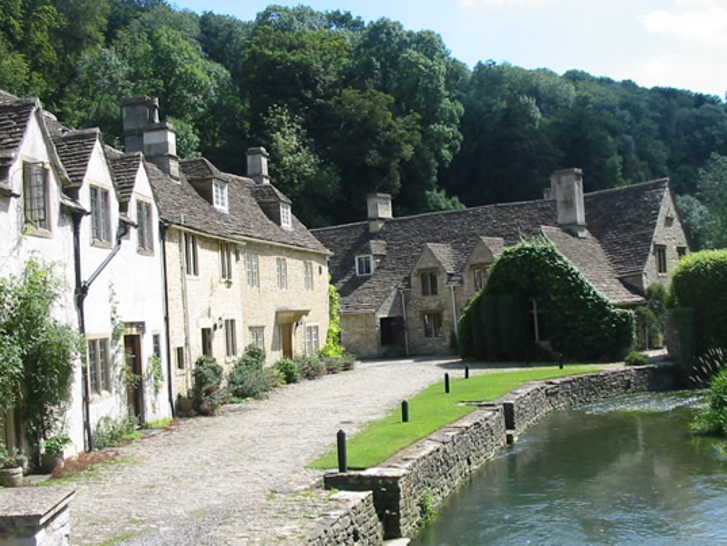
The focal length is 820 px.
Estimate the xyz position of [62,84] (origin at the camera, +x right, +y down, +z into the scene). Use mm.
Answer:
(-23335, -14622, 64371)

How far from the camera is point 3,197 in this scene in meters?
14.7

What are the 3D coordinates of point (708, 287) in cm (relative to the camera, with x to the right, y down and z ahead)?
(1429, 62, 3348)

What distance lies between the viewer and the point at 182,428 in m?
20.7

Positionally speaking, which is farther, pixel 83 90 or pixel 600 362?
pixel 83 90

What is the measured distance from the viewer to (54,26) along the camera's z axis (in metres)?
63.9

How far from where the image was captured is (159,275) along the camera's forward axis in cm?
2270

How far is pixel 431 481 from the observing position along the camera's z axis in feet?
48.5

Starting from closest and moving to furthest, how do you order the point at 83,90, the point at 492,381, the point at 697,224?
the point at 492,381, the point at 83,90, the point at 697,224

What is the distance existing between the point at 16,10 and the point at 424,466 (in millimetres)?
55653

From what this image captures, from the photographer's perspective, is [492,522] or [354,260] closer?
[492,522]

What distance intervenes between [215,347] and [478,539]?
51.3ft

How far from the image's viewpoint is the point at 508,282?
39055 mm

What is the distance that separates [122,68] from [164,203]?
4048 cm

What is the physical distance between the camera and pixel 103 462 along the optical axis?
52.6 feet

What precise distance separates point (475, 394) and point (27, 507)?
17.7 meters

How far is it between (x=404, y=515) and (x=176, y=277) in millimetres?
13228

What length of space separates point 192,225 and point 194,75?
4309cm

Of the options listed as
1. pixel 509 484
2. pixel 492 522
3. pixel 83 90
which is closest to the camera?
pixel 492 522

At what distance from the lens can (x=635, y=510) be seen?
14.5 metres

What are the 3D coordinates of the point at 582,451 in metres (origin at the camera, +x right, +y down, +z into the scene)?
(5.37, 4.38, 19.89)

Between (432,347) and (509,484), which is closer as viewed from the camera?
(509,484)

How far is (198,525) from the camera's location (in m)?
10.7
